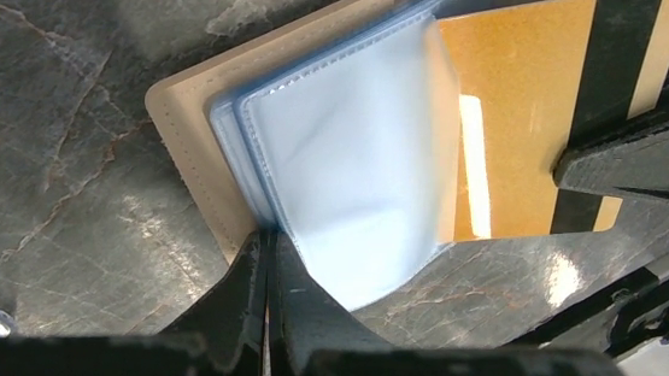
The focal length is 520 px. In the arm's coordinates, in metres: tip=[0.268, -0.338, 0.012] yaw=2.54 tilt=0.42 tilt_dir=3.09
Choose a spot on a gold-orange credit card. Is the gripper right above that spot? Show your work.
Gold-orange credit card: at (549, 68)
Where the gripper would land: (262, 231)
Error right in the image ≈ 0.068 m
Error up in the image ≈ 0.050 m
Image right, in the arm's axes = (cos(yaw), sin(yaw)) = (cos(2.54), sin(2.54)) = (-0.824, 0.566)
Image up, in the arm's axes = (-sin(yaw), cos(yaw)) = (-0.566, -0.824)
Move = error right × image right + error up × image up = 0.068 × (-0.824, 0.566) + 0.050 × (-0.566, -0.824) = (-0.084, -0.003) m
Goal = tip + move = (0.268, -0.338) + (-0.084, -0.003) = (0.184, -0.341) m
Distance to move = √((-0.084)² + (-0.003)²) = 0.084 m
Lined up (within 0.02 m)? 0.084 ≥ 0.02, so no
